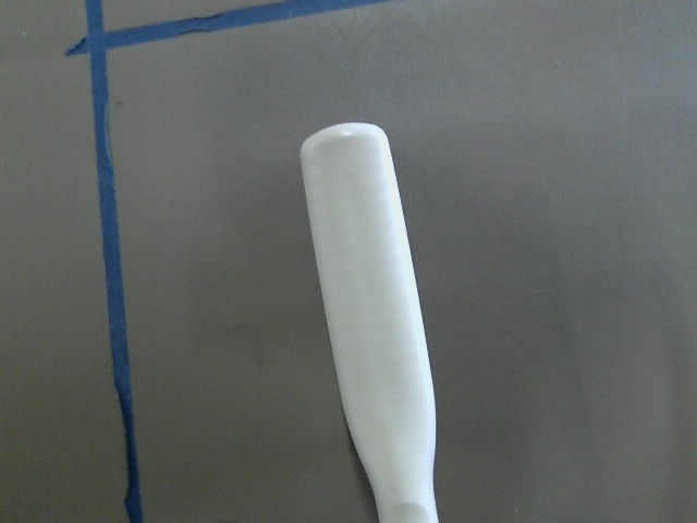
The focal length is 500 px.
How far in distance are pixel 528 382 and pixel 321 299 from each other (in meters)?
0.116

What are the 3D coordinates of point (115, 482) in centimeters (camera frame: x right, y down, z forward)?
(-12.9, 12.2, 27.6)

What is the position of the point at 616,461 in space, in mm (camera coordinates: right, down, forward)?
(134, 101, 253)

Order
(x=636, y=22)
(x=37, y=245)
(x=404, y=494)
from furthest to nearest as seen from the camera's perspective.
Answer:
1. (x=37, y=245)
2. (x=636, y=22)
3. (x=404, y=494)

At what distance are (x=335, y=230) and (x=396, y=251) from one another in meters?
0.031

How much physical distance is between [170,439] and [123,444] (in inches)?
1.06

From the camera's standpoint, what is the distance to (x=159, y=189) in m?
0.282

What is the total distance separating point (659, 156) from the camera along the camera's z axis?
258 millimetres

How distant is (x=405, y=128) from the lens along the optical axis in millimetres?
271

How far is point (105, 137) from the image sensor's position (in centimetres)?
28.7

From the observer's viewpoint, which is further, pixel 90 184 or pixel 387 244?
pixel 90 184

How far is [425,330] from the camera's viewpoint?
265 mm

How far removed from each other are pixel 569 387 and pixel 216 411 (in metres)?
0.186

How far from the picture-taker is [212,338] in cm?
27.5

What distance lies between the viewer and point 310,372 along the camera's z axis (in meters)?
0.269

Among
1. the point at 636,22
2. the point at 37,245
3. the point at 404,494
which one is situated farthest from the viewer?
the point at 37,245

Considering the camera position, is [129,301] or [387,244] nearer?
[387,244]

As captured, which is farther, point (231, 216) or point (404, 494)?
point (231, 216)

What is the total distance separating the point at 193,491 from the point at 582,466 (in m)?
0.204

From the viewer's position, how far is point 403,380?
0.231 meters

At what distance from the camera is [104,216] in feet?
0.934

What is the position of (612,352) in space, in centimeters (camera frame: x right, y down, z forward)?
(13.3, 4.7, 25.6)

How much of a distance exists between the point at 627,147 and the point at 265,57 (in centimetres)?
19.9
